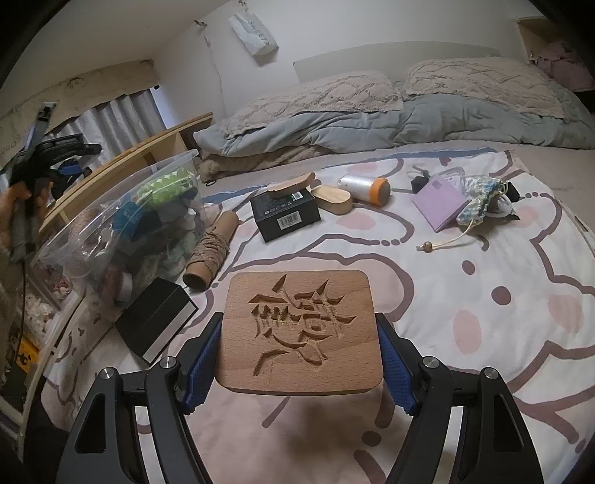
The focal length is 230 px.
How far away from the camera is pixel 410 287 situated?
21.5 centimetres

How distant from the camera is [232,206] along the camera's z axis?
52.8 cm

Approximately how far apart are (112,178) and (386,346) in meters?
1.226

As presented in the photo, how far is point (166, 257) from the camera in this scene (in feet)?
1.289

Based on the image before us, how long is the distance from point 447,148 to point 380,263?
47.9 cm

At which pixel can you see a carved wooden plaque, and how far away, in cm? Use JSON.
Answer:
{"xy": [301, 331], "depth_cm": 10.2}

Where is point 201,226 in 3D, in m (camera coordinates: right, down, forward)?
(-0.227, -0.069, 0.495)

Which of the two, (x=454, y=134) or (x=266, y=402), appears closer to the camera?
(x=266, y=402)

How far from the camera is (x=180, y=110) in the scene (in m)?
1.113

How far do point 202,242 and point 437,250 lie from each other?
36.3 centimetres

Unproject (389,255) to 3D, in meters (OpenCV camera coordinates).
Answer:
(0.108, -0.002, 0.260)

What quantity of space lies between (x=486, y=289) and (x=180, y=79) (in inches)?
65.21

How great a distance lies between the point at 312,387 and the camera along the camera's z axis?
0.085m

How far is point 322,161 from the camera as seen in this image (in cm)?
66.3

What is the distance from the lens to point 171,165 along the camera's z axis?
0.348 metres

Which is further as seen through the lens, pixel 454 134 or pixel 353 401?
pixel 454 134

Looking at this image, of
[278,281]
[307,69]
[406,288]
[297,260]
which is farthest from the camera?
[307,69]

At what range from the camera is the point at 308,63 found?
84.1 cm
